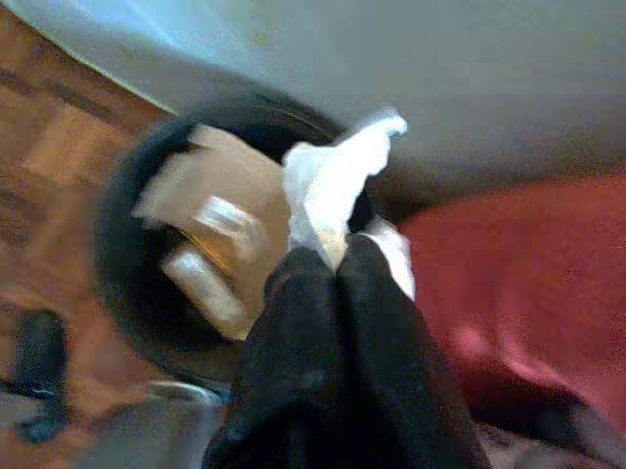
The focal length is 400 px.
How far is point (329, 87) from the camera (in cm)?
35.4
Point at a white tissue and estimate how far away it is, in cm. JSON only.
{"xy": [325, 178], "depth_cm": 9.5}
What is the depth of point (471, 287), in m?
0.239
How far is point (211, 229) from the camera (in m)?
0.489
